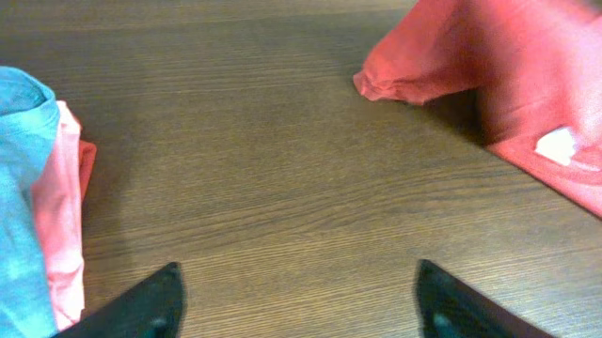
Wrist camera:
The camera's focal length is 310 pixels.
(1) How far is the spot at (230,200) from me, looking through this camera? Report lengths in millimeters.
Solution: 298 mm, roughly.
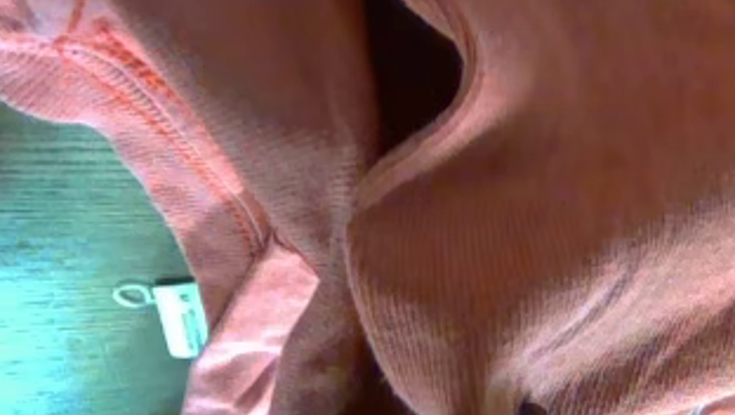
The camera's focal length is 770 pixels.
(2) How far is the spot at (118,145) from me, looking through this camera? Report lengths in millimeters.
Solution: 155 mm, roughly.
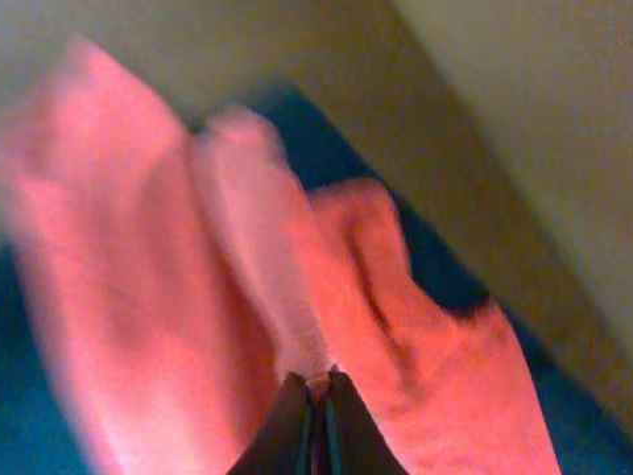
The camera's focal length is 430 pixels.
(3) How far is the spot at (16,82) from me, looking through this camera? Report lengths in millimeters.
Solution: 312 mm, roughly.
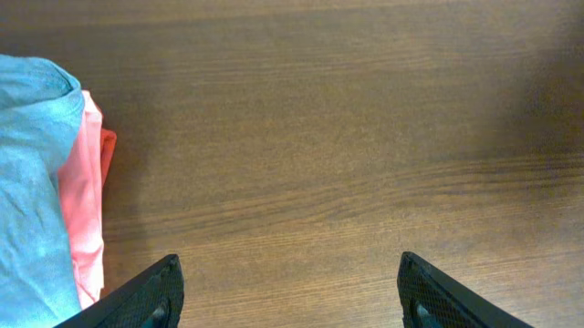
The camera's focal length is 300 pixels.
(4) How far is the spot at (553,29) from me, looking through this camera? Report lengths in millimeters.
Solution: 404 mm, roughly.
